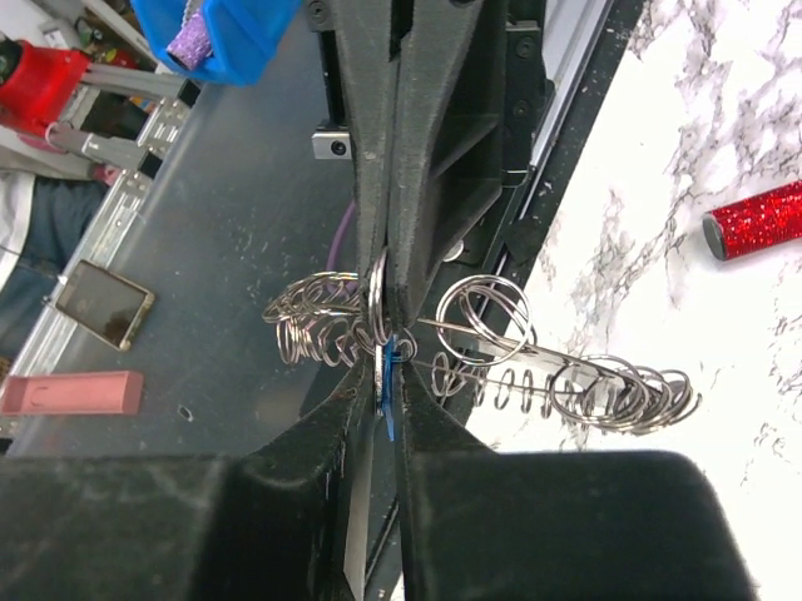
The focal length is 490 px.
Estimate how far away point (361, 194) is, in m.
0.115
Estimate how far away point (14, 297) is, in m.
0.818
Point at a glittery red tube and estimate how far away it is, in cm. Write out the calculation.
Pixel: (747, 226)
Edges: (749, 198), (766, 247)
Size in the image = √((766 - 749)² + (247 - 198)²) = 52 px
True size ≈ 3.6 cm
Depth = focal length × true size / size in the image = 490 × 3.6 / 52 = 33.9 cm
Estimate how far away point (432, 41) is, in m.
0.115
